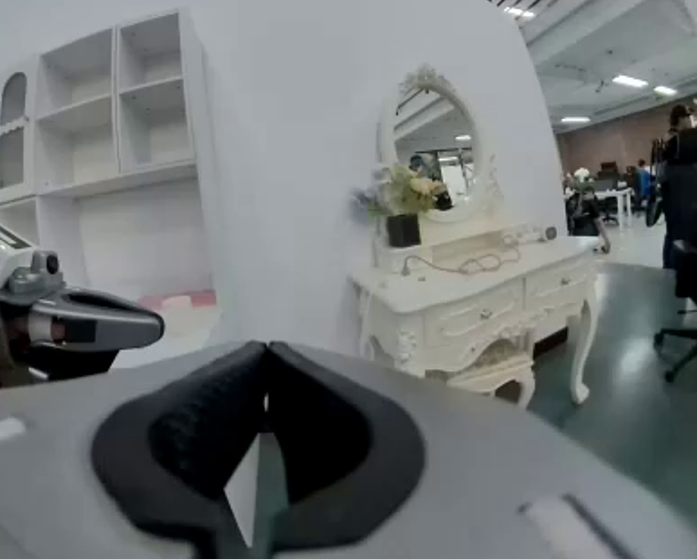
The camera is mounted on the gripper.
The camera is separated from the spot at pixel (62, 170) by 71.9 centimeters.
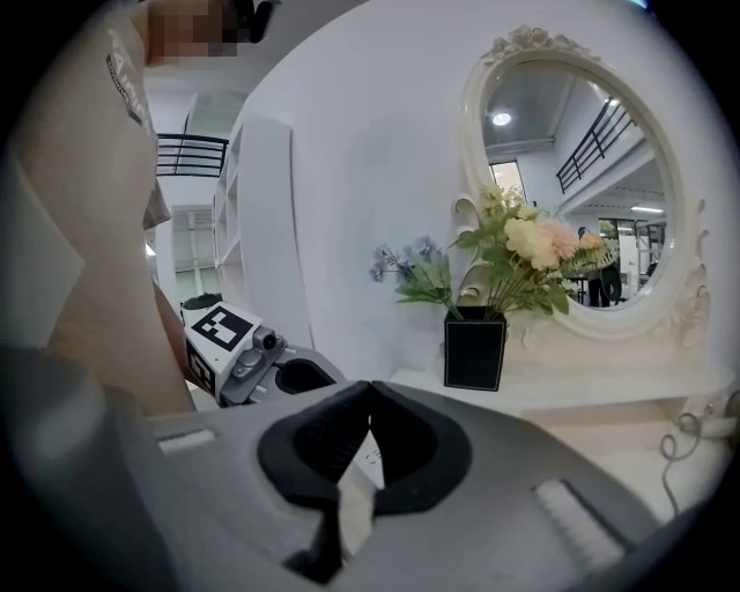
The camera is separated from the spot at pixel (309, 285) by 78.0 centimeters.
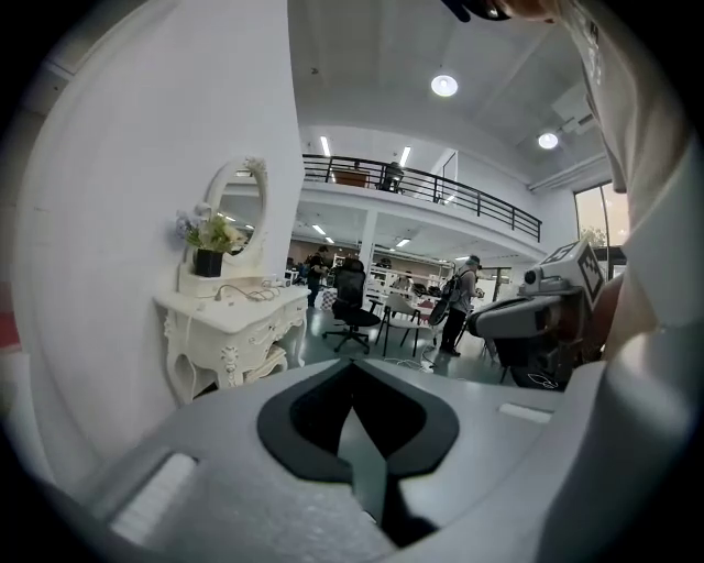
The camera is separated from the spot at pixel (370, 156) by 490.1 centimeters.
